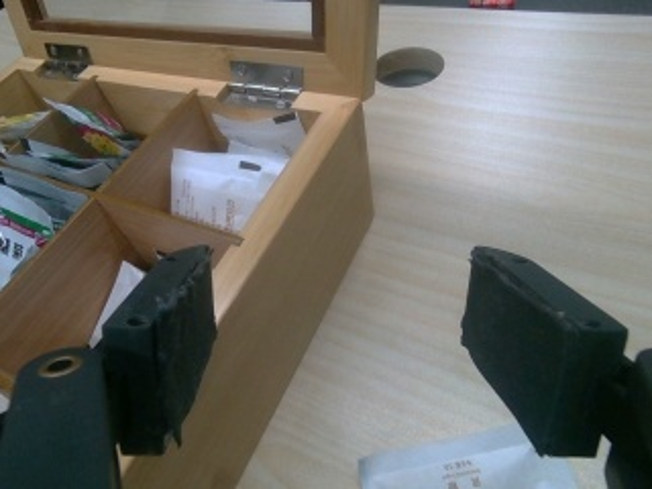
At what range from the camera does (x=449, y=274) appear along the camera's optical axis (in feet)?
0.69

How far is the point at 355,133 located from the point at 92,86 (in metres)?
0.15

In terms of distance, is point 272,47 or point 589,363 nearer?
point 589,363

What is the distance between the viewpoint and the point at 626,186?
227 mm

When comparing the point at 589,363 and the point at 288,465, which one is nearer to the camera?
the point at 589,363

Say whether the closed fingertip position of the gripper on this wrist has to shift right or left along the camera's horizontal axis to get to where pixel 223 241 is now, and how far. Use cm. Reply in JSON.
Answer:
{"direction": "left", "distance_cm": 3.6}

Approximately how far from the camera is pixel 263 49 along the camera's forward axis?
0.618 feet

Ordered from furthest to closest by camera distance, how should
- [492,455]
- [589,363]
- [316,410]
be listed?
[316,410]
[492,455]
[589,363]

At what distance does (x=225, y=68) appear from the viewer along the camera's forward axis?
20.1 centimetres

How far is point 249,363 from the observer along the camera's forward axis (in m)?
0.15

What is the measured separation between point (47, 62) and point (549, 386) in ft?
0.97

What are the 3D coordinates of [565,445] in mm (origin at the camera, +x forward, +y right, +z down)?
(73, 38, 32)

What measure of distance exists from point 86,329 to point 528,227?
0.679 feet

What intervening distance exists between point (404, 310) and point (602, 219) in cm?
10.6

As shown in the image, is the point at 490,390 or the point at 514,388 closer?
the point at 514,388

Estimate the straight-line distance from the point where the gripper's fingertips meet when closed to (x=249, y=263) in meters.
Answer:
0.04

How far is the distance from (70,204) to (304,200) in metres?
0.10

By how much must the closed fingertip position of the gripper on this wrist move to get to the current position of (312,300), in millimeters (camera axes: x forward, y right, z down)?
(76, -8, 17)

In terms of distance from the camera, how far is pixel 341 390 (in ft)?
0.61

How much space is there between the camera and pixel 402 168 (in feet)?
0.84

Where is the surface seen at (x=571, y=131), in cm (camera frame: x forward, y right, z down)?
(25.5, 13.7, -6.3)

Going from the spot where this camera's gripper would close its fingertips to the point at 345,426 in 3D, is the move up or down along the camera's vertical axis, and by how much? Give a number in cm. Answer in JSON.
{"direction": "down", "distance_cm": 6.6}

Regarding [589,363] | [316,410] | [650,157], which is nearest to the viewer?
[589,363]

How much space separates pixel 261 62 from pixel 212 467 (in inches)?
6.36

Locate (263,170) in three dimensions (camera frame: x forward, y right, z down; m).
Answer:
(0.180, -0.026, -0.030)

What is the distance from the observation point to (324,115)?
0.577 feet

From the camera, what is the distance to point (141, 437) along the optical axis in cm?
6.9
